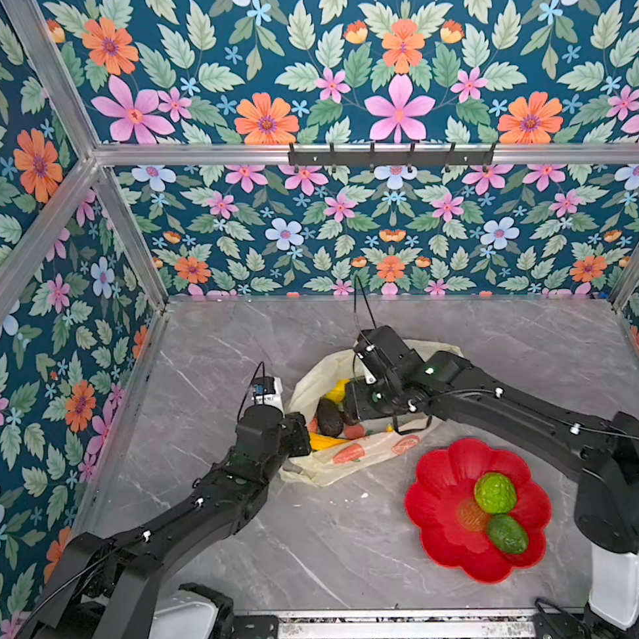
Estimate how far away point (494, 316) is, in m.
1.207
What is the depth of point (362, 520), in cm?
88.3
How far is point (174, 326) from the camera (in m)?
1.181
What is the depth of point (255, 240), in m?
1.132
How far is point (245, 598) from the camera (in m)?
0.802
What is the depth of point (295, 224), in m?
1.100
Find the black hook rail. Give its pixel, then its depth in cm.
(373, 157), 93.9 cm
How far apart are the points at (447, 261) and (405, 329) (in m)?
0.198
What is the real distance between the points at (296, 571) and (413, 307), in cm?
66.9
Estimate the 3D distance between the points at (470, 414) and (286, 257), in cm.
73.1
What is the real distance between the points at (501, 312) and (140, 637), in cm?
100.4
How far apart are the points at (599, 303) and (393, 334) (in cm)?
79.6
